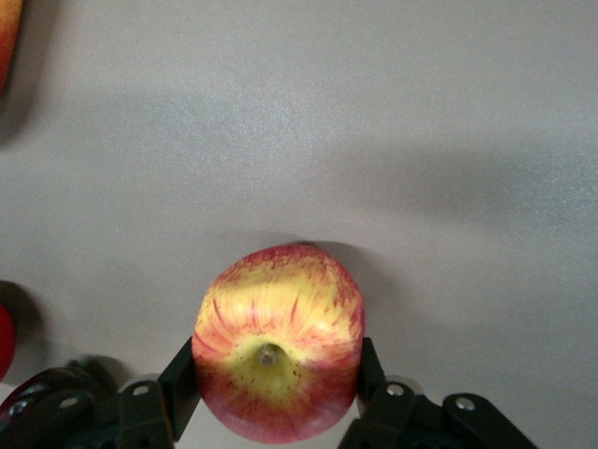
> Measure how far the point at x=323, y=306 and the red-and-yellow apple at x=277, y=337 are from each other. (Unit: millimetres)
Somewhere around 19 millimetres.
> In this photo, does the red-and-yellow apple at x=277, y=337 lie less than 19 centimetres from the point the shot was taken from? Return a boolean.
True
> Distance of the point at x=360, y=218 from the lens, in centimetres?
Somewhere near 16.9 centimetres.
